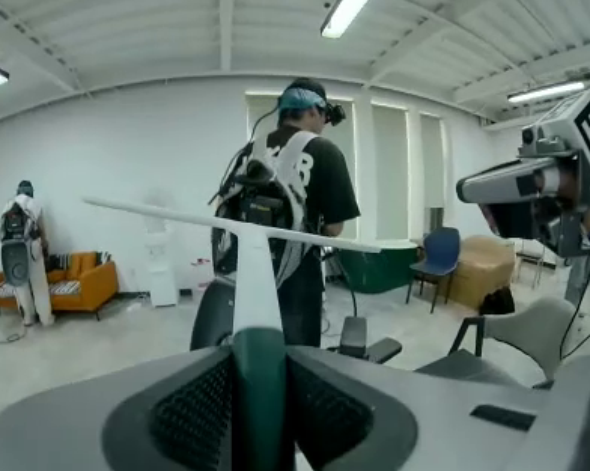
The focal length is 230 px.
Question: what is distance of the spot at <97, 270> to the camera
Answer: 220 cm.

Question: Which one is more in the foreground, the spot at <60, 298> or the spot at <136, 181>?
Answer: The spot at <60, 298>.

Question: Work out how far the spot at <408, 217> is from the camera's viewpoint.
Answer: 397 cm.

Question: Where along the depth axis is the spot at <152, 45>, counting from the camera?
Answer: 187 cm.

Question: Where along the depth axis is the spot at <176, 330>, counting from the camera?
Answer: 209 cm.

